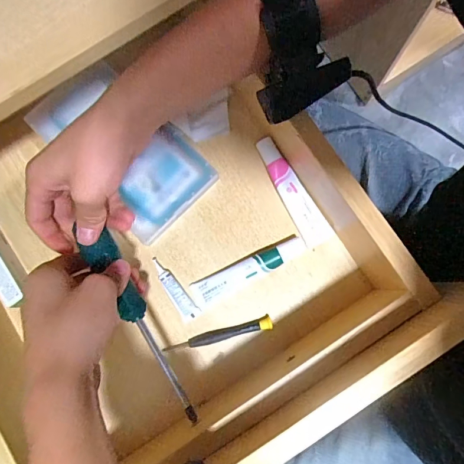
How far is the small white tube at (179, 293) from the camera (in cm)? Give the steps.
Edge pixels: (152, 258), (196, 317)
Actual size ≈ 7.2 cm
Size in pixels = √((196 - 152)² + (317 - 258)²) = 74 px
Focal length ≈ 380 px
Distance from the camera = focal length × actual size / size in pixels = 380 × 7.2 / 74 = 37.0 cm
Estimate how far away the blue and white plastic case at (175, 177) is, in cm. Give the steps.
Edge pixels: (132, 232), (207, 161)
Actual size ≈ 10.7 cm
Size in pixels = √((207 - 132)² + (232 - 161)²) = 103 px
Distance from the camera = focal length × actual size / size in pixels = 380 × 10.7 / 103 = 39.5 cm
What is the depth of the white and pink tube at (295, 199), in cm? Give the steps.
Edge pixels: (260, 140), (322, 242)
Actual size ≈ 12.2 cm
Size in pixels = √((322 - 260)² + (242 - 140)²) = 119 px
Distance from the camera = focal length × actual size / size in pixels = 380 × 12.2 / 119 = 39.0 cm
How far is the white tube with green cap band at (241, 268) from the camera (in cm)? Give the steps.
Edge pixels: (192, 298), (304, 243)
Actual size ≈ 12.3 cm
Size in pixels = √((304 - 192)² + (298 - 243)²) = 125 px
Distance from the camera = focal length × actual size / size in pixels = 380 × 12.3 / 125 = 37.4 cm
